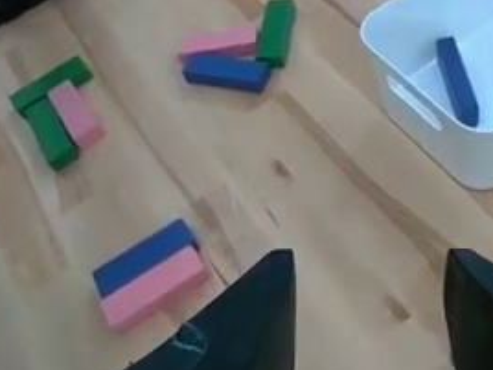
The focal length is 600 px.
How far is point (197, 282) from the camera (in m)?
0.422
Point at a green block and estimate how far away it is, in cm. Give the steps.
Pixel: (74, 72)
Opposite edges: (12, 104), (87, 66)
Size in pixels = √((87 − 12)² + (104 − 66)²) = 84 px
True size ≈ 7.5 cm
Distance = focal length × true size / size in pixels = 600 × 7.5 / 84 = 53.6 cm
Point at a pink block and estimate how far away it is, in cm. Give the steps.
Pixel: (179, 273)
Opposite edges: (105, 319), (201, 261)
Size in pixels = √((201 − 105)² + (319 − 261)²) = 112 px
True size ≈ 7.5 cm
Distance = focal length × true size / size in pixels = 600 × 7.5 / 112 = 40.2 cm
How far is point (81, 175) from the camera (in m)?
0.500
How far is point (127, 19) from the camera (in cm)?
60.3
